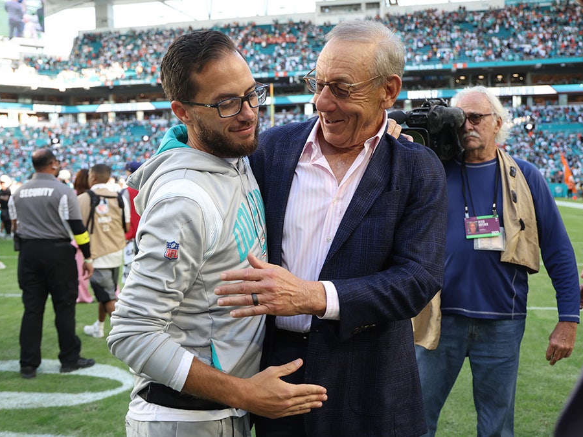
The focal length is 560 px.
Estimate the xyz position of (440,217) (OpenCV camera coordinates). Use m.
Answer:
(0.52, 0.00, 1.96)

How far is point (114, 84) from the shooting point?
48.7 metres

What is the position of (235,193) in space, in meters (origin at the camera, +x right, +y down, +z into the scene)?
(-0.18, -0.08, 1.82)

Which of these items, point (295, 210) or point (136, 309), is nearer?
point (136, 309)

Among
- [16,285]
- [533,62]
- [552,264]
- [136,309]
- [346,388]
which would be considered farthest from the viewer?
[533,62]

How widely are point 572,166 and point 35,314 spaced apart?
34605 mm

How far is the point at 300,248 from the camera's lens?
1.96 m

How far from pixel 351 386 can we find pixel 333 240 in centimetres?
49

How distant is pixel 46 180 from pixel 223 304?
4.88m

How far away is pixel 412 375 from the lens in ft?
6.50

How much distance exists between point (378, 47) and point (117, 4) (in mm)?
58740

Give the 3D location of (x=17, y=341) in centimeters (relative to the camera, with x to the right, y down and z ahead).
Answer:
(-325, 146, 668)

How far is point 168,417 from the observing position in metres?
1.75

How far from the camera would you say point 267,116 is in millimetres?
47721

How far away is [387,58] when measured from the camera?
2058mm

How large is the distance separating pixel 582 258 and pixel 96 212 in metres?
9.33

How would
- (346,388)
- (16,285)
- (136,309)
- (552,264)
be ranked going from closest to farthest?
(136,309) → (346,388) → (552,264) → (16,285)

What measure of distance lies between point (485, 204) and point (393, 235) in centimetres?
148

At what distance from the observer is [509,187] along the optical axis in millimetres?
3126

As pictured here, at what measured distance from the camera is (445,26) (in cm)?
4620

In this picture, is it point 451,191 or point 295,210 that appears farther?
point 451,191

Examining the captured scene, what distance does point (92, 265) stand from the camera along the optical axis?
6421mm

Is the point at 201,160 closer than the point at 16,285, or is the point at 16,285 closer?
the point at 201,160
